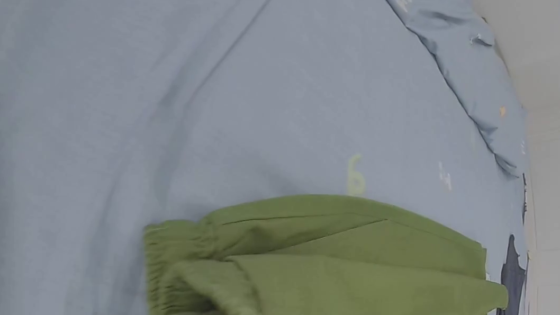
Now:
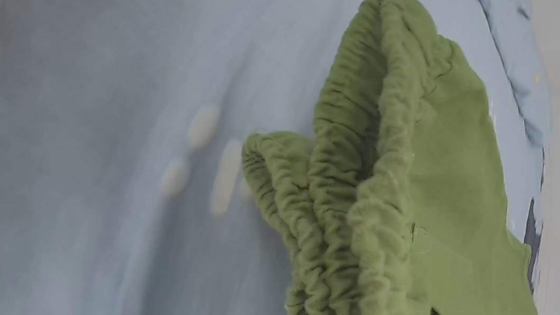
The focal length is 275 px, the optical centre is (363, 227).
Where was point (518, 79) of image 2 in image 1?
[481, 117]
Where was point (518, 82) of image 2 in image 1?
[481, 120]
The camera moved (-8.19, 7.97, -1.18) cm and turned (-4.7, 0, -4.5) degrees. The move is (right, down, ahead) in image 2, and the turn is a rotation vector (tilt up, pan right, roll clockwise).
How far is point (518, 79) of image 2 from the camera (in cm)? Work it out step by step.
Same point in image 1: (481, 117)
Lens distortion: too large to triangulate
Depth by eye ≈ 54.7 cm
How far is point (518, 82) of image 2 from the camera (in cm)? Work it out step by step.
Same point in image 1: (481, 120)
Lens distortion: too large to triangulate
Depth by eye ≈ 55.4 cm
